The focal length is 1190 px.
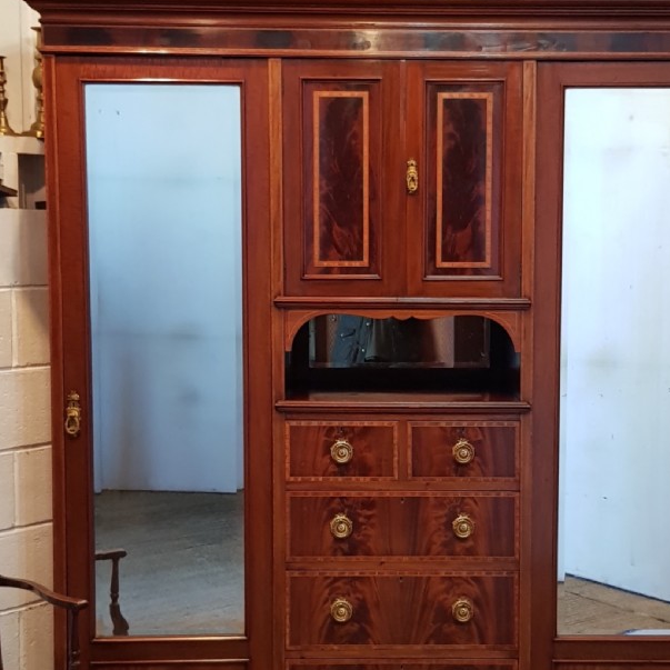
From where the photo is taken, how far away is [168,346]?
3027mm

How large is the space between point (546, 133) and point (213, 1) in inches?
34.1

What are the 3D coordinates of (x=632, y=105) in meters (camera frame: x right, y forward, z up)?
(0.74, 2.93, 0.57)

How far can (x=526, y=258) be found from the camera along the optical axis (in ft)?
9.70

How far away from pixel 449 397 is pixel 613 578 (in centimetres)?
63

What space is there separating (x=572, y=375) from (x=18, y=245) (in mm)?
1544

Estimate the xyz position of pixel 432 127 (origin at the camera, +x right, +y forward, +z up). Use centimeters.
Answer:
(24, 294, 51)

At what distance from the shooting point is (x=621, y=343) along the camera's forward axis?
9.82 ft

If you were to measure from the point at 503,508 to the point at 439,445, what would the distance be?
233 mm

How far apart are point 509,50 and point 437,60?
0.58 ft

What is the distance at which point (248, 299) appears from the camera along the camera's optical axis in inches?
118

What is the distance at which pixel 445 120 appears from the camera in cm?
294

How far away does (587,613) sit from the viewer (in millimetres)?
3034

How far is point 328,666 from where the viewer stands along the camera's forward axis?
10.00 feet

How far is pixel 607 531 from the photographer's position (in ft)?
9.96

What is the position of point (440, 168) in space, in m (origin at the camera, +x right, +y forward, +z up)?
(0.26, 2.95, 0.41)

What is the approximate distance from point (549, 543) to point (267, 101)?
4.32 ft

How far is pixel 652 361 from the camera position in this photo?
9.80ft
